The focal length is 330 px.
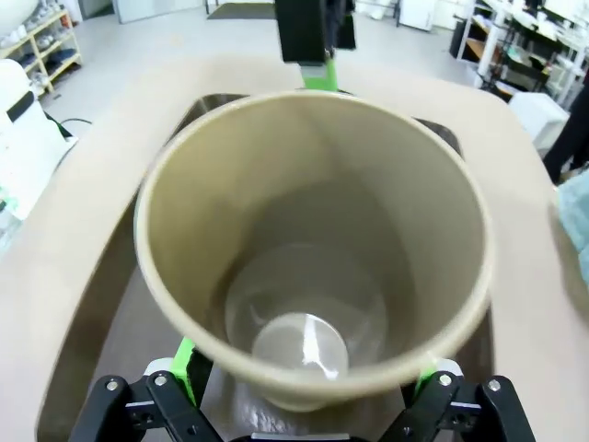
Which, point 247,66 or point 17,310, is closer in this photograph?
point 17,310

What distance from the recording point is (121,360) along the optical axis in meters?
0.195

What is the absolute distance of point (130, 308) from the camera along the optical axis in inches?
8.59

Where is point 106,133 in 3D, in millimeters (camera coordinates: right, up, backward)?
(-237, 118, -354)

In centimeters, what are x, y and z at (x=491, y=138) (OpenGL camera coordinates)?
(24.0, 11.2, -35.7)

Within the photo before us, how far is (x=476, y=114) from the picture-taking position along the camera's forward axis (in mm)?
387

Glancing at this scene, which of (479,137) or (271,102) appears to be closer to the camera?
(271,102)

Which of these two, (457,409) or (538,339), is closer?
(457,409)

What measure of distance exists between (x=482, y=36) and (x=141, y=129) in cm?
296.9

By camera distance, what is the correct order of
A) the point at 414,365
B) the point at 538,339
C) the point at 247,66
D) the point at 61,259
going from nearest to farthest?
1. the point at 414,365
2. the point at 538,339
3. the point at 61,259
4. the point at 247,66

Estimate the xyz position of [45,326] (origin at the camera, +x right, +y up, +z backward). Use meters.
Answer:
(-0.207, -0.080, -0.210)

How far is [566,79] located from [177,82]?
2.819m

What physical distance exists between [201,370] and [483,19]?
2966 millimetres

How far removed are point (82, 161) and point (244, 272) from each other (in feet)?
0.950

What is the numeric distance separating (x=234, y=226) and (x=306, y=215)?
36 mm

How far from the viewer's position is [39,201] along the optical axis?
290 millimetres

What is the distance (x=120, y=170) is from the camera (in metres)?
0.312

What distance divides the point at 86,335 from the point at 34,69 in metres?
2.899

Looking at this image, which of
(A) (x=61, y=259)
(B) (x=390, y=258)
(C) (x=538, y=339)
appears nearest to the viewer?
(B) (x=390, y=258)

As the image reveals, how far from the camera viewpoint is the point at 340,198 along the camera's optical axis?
0.150 metres

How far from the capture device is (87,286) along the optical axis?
0.203 m

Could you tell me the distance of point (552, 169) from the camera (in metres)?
1.569

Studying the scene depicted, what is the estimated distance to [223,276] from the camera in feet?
0.496
